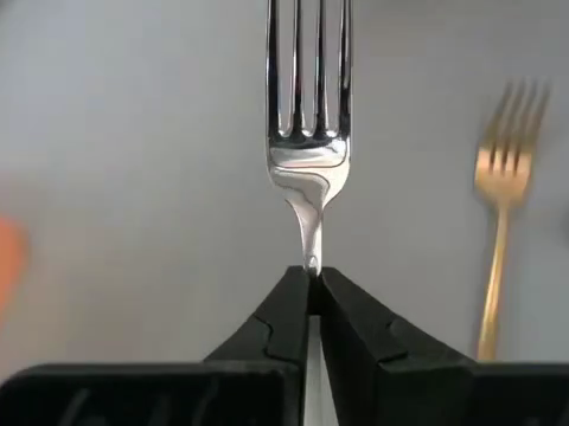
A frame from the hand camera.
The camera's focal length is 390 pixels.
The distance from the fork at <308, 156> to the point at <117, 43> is 18.5 cm.
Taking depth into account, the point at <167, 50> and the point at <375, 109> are 12.7 cm apart.
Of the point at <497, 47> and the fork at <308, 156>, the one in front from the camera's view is the fork at <308, 156>.
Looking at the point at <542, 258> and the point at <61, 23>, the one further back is the point at <61, 23>.
